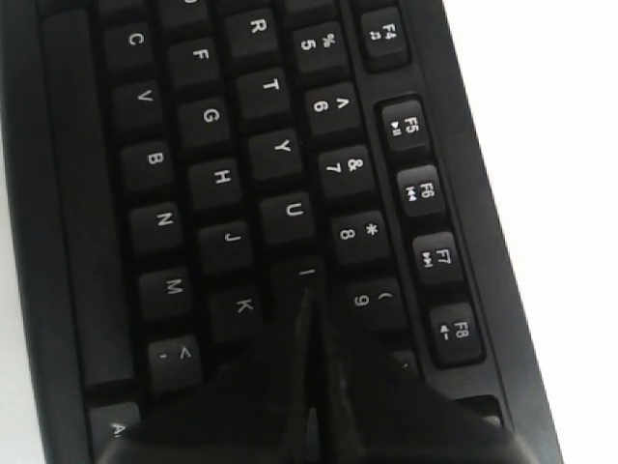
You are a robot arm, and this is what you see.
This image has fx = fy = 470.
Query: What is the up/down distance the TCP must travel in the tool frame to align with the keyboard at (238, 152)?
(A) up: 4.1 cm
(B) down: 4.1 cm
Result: A
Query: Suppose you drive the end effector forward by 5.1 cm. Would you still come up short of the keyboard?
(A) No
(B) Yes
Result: A
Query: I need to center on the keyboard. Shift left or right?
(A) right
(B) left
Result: B
